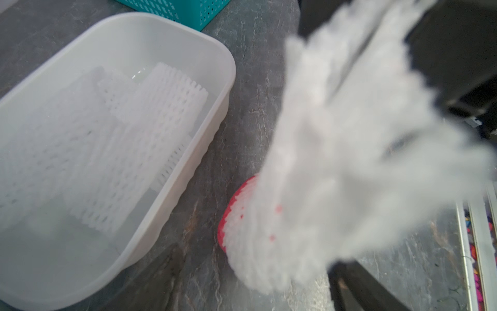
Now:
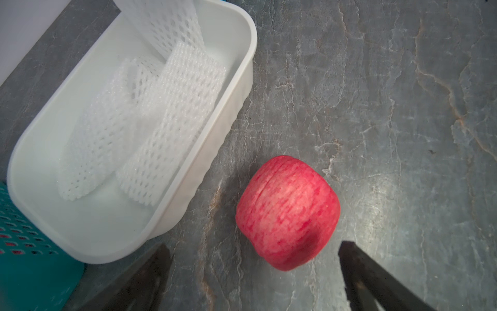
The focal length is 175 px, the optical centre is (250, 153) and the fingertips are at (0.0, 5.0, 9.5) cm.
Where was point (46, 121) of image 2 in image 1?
out of view
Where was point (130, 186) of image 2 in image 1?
[85, 209]
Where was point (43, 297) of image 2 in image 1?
out of view
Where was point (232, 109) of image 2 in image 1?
[211, 130]
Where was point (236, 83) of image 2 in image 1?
[217, 108]
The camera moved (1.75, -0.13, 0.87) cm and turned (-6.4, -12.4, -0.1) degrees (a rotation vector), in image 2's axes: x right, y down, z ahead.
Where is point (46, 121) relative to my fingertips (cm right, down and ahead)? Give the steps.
Match in image 1: out of view, so can't triangulate
Estimated depth ≈ 17.6 cm
Right of the camera ≈ -20.6 cm
Down from the camera ≈ -3.0 cm
From the fingertips = (right, down, depth) − fingertips = (-20.6, -3.0, 17.6) − (0.0, 5.0, 9.5) = (-20.6, -8.0, 8.1) cm
Is that point where the fingertips would close? no
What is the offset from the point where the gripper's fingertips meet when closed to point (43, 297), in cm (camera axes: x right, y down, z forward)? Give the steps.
Match in image 1: out of view, so can't triangulate
Estimated depth ≈ 15.0 cm
Right of the camera ≈ -17.9 cm
Down from the camera ≈ 11.6 cm
From the fingertips = (right, down, depth) − fingertips = (-17.9, 11.6, 15.0) − (0.0, 5.0, 9.5) = (-17.9, 6.6, 5.5) cm
Is that point where the fingertips would close? no
